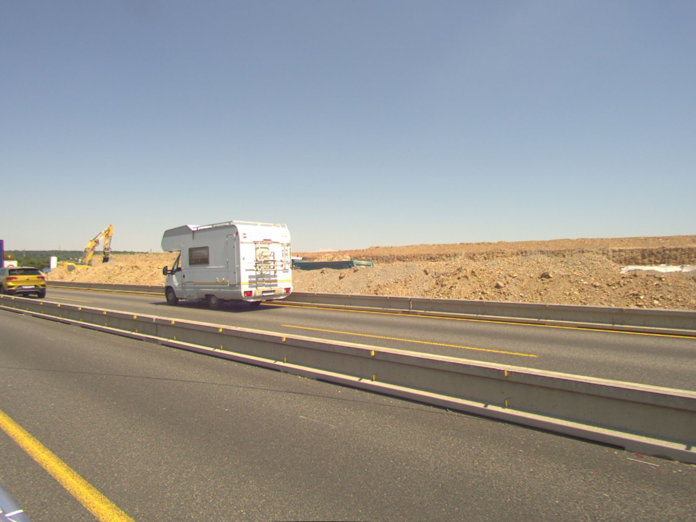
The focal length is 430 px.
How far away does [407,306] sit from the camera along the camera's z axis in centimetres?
1293

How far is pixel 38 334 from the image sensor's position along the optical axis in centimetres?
931

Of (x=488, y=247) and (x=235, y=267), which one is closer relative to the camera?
(x=235, y=267)

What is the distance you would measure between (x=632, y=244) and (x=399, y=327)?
1263 inches

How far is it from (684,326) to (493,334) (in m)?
3.70

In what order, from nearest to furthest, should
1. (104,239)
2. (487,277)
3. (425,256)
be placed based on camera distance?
1. (487,277)
2. (425,256)
3. (104,239)

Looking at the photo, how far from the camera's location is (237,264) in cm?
1341

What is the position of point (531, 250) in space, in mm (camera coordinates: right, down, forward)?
(15941, -869, 38788)

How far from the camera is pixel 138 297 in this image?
22.2m

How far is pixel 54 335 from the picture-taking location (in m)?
9.36

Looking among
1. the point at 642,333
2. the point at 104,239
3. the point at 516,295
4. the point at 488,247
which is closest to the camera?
the point at 642,333

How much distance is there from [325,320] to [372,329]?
206cm

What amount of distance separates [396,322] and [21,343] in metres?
8.22

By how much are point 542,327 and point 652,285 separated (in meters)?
7.05

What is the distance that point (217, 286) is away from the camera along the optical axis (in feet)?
46.2

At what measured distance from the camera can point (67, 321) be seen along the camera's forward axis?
10.9 meters

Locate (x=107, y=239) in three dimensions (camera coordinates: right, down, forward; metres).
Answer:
(-34.98, -3.10, 61.11)

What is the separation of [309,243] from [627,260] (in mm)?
29808

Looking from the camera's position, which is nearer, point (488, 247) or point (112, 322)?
point (112, 322)

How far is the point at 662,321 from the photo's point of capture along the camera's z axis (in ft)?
30.6

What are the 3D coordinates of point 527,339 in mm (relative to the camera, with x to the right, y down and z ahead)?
(3416, 1463, 8516)

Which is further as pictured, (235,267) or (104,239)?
(104,239)

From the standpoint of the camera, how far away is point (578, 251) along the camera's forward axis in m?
36.4
